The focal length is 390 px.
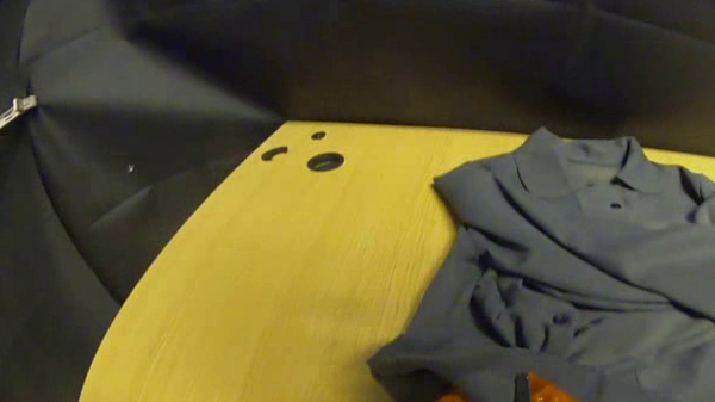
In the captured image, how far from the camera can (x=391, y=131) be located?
62.5cm

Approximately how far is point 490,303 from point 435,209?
6.70 inches

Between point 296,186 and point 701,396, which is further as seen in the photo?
point 296,186

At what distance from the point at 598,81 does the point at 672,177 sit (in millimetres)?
198

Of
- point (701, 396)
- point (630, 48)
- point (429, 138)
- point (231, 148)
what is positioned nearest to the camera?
point (701, 396)

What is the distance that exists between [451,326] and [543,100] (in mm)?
391

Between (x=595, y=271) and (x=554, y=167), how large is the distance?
0.699 feet

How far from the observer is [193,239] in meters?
0.461

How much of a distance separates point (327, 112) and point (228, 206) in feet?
0.802

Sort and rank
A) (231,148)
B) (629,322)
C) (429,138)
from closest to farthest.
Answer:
(629,322)
(429,138)
(231,148)

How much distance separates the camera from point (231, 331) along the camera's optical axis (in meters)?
0.329

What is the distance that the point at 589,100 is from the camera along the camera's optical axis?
45.3cm

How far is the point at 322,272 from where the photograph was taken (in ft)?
1.237

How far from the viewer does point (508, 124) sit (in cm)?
54.1

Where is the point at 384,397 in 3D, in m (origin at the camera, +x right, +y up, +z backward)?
(0.007, -0.163, -0.251)

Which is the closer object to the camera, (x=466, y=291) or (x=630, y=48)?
(x=466, y=291)

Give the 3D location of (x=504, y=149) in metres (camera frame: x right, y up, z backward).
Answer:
(0.213, 0.088, -0.528)

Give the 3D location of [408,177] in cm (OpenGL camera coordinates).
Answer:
(6.6, 3.5, -50.1)

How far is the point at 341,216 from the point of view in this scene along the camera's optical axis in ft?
1.481

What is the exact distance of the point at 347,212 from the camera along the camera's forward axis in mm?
456

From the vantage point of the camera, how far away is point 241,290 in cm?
37.3

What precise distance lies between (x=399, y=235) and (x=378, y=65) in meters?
0.285
